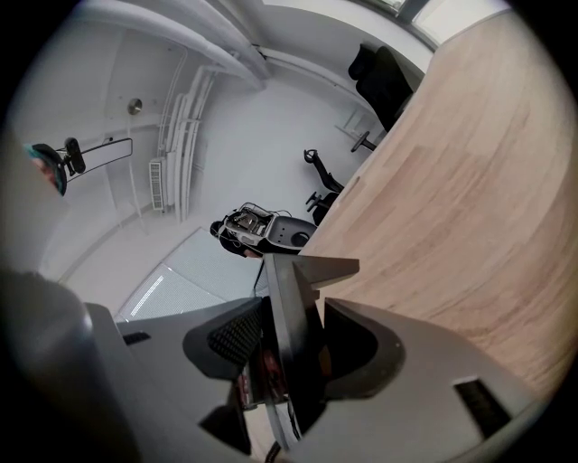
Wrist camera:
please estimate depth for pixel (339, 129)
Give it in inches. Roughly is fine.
59 inches

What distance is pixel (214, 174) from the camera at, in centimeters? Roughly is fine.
218 centimeters

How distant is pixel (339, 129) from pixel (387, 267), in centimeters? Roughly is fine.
201 centimeters

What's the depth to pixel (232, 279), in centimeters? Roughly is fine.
221 centimeters

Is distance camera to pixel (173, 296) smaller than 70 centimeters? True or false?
false

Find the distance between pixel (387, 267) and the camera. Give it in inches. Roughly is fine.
6 inches

